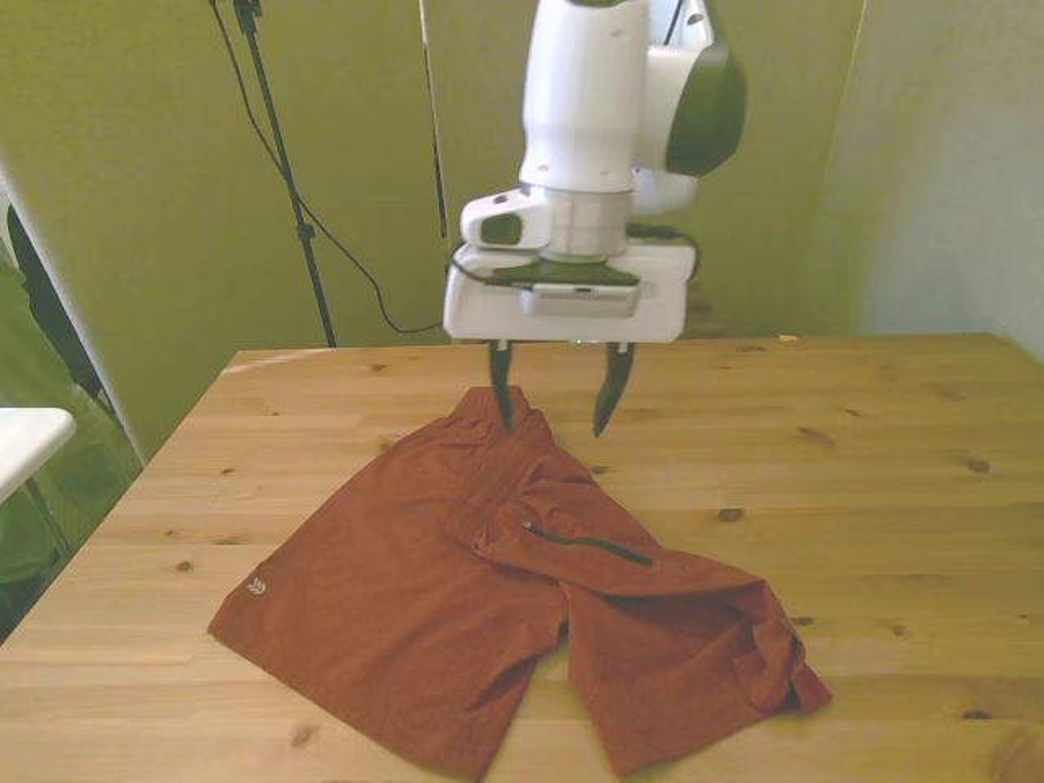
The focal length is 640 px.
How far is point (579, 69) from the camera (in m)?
0.41
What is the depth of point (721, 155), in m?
0.52
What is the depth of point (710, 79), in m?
0.48
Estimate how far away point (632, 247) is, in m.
0.50
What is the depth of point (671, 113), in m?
0.49
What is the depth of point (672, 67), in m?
0.49
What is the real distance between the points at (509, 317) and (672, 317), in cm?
13.4
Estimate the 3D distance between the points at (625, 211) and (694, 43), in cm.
15.3
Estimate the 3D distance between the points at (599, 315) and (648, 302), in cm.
4.1
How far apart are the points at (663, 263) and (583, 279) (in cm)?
6.4
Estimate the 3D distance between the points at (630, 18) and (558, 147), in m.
0.09
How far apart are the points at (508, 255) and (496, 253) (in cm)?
0.9
